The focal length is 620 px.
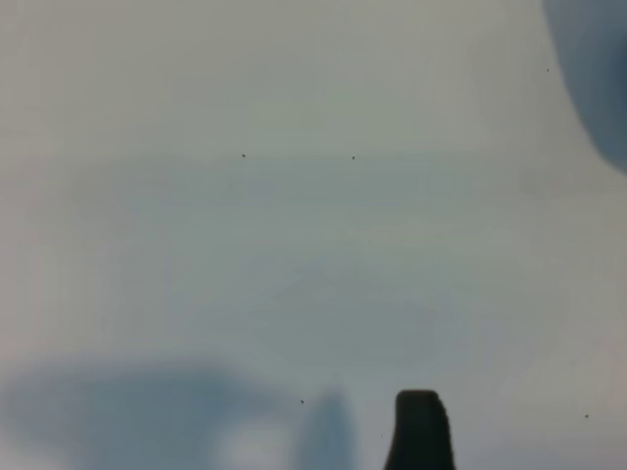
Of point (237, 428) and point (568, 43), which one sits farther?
point (568, 43)

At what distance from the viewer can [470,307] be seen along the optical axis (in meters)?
0.29

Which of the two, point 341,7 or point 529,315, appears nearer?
point 529,315

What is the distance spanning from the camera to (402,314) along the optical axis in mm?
290

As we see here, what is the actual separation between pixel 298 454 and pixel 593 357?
0.14 m

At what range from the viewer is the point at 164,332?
0.939ft

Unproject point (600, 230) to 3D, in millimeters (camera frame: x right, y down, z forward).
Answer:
(144, -2, 311)

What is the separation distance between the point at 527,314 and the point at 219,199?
0.16m

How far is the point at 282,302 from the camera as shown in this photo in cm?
29.3

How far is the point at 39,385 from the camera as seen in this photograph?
275 millimetres

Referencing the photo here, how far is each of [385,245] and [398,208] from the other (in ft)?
0.07

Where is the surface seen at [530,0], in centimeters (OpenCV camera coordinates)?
(13.7, -14.8, 38.9)

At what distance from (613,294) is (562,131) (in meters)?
0.10

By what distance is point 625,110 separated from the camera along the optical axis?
34.7cm

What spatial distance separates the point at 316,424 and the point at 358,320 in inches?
1.98

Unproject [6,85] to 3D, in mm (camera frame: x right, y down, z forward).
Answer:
(-170, -83, 354)

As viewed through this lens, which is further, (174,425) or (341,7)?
(341,7)

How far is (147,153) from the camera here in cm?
33.2

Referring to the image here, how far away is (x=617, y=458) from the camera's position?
0.26m

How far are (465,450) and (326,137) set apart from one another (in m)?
0.17

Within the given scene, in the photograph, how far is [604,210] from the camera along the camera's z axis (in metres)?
0.32
